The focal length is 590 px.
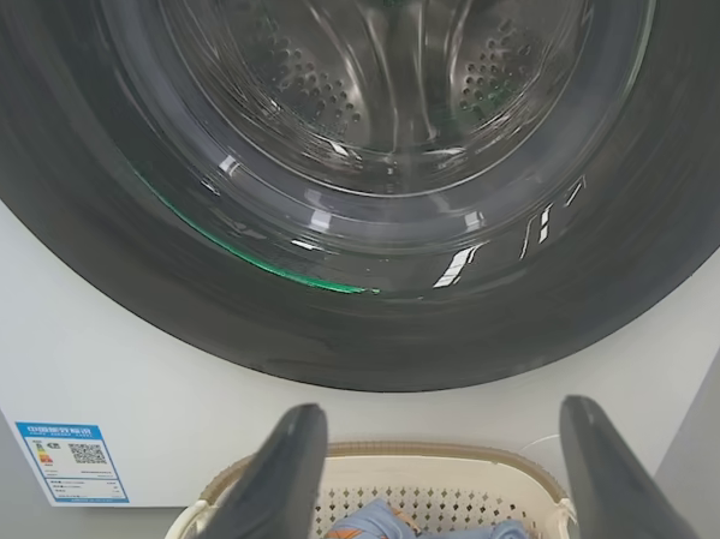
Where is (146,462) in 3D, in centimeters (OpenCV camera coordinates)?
(-17.6, 16.3, 51.8)

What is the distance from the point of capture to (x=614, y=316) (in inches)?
14.43

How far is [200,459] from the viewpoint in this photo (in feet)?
1.695

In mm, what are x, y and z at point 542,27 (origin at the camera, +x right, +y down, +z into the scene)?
(108, -143, 346)

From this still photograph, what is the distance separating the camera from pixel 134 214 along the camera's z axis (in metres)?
0.369

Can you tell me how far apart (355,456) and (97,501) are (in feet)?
0.792

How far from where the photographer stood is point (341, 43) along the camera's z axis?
0.382 m

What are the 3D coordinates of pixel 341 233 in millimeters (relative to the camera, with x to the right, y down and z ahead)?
(-11, -23, 414)

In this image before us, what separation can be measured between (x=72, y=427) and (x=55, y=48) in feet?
0.979

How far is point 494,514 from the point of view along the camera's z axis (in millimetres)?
484

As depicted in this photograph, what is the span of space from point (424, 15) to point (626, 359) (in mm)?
296

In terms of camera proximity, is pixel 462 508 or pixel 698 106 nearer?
pixel 698 106

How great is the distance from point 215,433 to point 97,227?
20.7 cm

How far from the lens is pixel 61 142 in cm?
34.9

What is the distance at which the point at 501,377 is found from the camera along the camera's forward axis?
40.3 cm

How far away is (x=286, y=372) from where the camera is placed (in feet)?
1.360

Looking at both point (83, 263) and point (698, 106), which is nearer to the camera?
point (698, 106)

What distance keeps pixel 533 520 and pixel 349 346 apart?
0.714ft

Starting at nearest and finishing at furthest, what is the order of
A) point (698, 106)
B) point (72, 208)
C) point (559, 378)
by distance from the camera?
point (698, 106) → point (72, 208) → point (559, 378)

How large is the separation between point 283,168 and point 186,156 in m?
0.059

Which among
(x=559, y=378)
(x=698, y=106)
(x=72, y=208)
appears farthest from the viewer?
(x=559, y=378)

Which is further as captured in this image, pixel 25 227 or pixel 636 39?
pixel 25 227

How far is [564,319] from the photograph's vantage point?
37.4 centimetres
